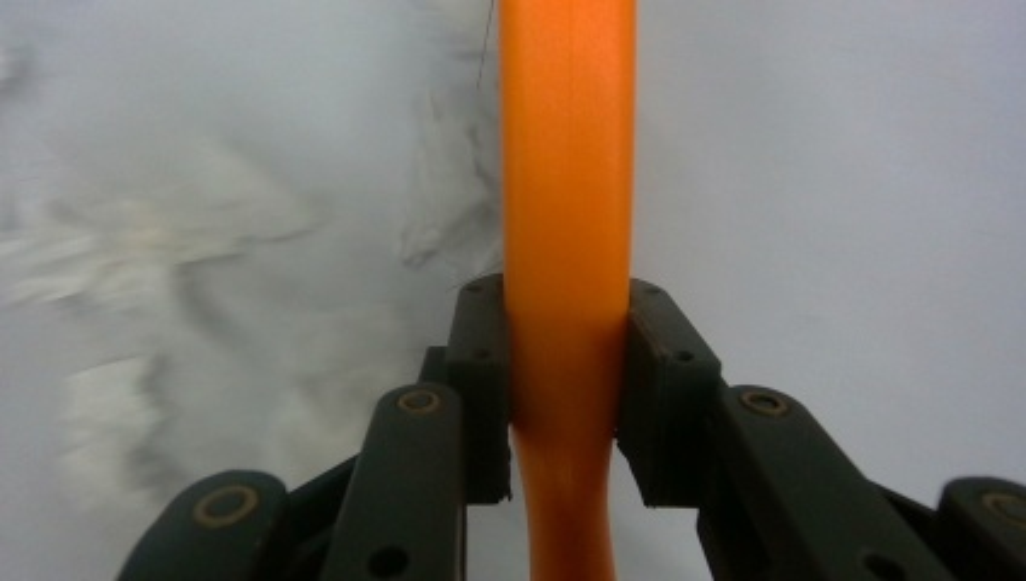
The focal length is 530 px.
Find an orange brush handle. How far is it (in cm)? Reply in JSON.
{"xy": [565, 219], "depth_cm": 8.4}
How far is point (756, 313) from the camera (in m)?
0.157
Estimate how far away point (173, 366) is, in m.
0.164
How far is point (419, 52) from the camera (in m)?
0.153
